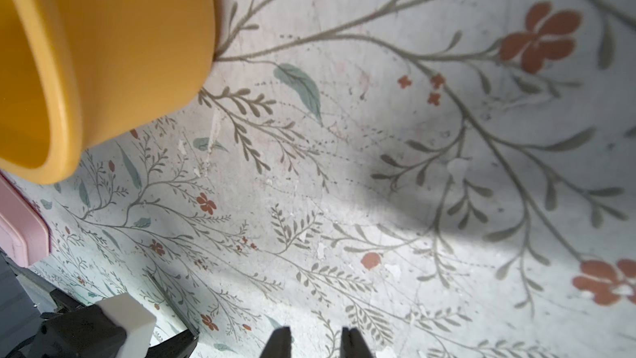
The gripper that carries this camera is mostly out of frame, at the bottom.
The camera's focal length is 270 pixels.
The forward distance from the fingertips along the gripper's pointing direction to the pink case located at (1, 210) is 18.8 centimetres.
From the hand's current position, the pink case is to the left.
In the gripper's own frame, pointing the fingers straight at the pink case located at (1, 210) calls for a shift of 34.7 centimetres to the left and 6.7 centimetres down.
